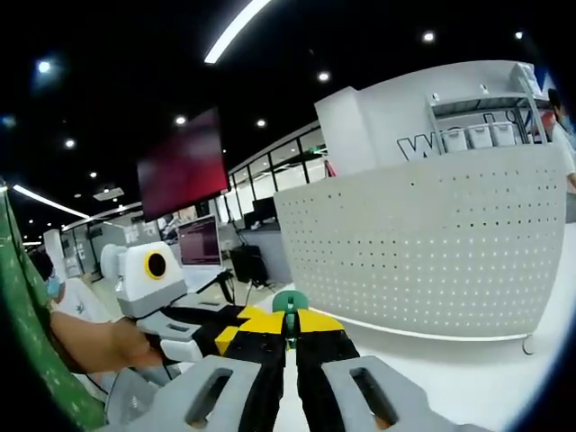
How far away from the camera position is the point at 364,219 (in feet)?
1.155

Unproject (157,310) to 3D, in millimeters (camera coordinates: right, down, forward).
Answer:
(-129, 85, 137)

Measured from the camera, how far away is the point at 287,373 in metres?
0.310

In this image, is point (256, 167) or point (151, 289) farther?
point (256, 167)

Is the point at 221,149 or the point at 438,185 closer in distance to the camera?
the point at 438,185

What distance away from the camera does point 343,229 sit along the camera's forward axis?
1.299 ft

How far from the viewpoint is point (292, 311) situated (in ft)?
0.387

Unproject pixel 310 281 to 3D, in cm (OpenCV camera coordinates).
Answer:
(5.3, 16.4, 51.6)

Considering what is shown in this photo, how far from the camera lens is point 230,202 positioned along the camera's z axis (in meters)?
6.148

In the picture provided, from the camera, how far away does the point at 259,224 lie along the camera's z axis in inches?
114.84

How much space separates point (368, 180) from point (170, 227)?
212.44 inches

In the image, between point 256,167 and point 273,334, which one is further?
point 256,167

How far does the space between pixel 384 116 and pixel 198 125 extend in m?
2.569

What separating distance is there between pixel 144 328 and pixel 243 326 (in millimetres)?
111

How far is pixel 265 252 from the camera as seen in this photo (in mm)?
2584

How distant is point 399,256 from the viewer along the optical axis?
0.315 metres

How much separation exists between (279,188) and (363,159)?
270.4 centimetres

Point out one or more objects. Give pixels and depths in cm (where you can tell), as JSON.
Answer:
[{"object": "white tabletop", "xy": [468, 369]}, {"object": "dark wall screen", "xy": [180, 171], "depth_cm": 67.6}, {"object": "hook assembly", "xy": [288, 302], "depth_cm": 12.6}]
